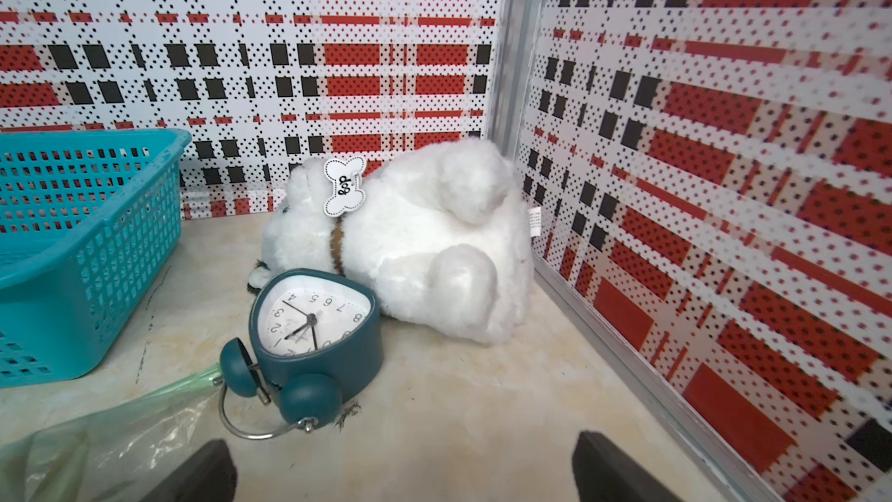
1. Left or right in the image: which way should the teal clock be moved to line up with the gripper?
right
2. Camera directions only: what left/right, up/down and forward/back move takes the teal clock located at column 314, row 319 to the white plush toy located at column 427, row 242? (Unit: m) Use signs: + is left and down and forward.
(-0.077, -0.049, +0.010)
